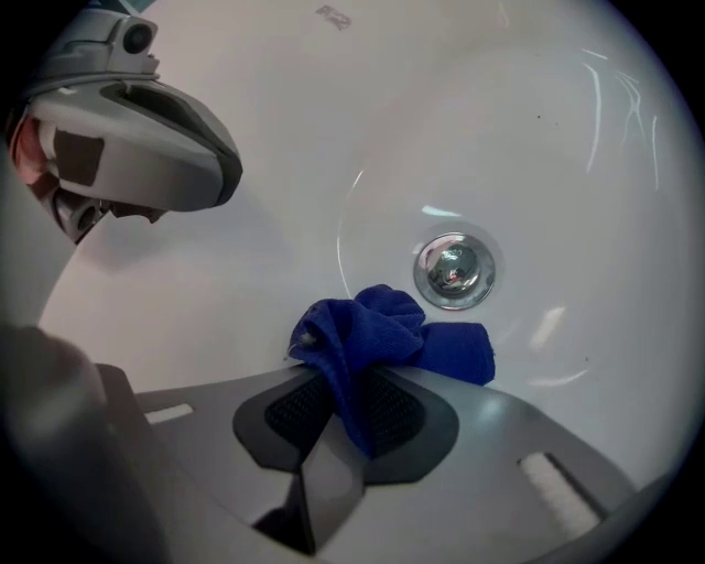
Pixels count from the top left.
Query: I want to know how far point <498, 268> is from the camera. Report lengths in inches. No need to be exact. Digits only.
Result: 5
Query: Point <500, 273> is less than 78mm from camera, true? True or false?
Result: False
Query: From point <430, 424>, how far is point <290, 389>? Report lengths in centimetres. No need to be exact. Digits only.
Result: 6
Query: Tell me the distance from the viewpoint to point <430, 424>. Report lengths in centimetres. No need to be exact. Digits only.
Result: 5
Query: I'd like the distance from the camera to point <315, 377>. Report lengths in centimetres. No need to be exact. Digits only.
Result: 8
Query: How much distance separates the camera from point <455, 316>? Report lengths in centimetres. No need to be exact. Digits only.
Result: 15
